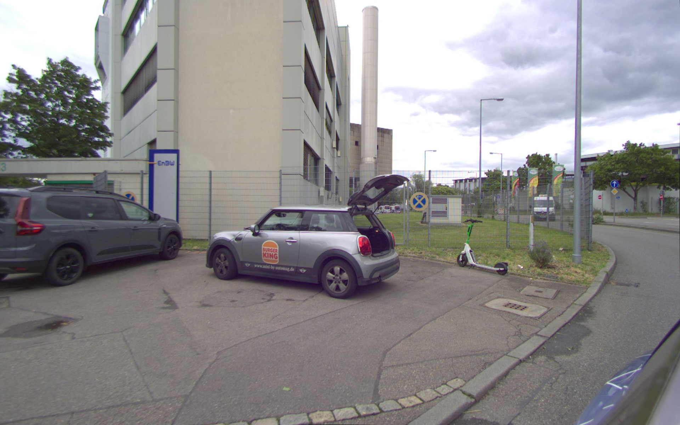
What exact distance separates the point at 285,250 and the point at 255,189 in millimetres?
8329

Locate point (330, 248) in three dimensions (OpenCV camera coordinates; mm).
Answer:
(-72, 600, 5518)

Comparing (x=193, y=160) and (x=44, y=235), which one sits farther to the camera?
(x=193, y=160)

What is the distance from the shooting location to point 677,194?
5232 centimetres

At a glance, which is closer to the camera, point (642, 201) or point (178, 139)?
point (178, 139)

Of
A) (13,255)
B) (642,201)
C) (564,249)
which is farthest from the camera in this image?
(642,201)

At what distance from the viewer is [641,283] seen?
23.4 feet

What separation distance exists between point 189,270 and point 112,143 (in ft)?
61.3

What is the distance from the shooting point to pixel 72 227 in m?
6.12

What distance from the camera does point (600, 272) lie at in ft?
25.0

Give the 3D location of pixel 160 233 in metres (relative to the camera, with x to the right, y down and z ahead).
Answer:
(-4.18, 0.57, 8.43)

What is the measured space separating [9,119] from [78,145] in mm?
4325

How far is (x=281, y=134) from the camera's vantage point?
13.7 metres

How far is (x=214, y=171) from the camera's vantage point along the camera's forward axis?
1399 centimetres

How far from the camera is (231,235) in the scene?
662cm

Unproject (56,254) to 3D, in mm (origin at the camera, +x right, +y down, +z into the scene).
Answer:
(-4643, 733, 5853)

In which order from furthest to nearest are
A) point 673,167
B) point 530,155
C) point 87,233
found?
1. point 530,155
2. point 673,167
3. point 87,233

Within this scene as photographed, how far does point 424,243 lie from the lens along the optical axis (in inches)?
474

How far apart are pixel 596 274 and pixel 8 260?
10794mm

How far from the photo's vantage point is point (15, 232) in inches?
215

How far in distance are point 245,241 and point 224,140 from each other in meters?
8.70

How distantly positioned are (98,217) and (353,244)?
515cm

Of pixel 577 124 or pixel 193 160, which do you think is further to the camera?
pixel 193 160
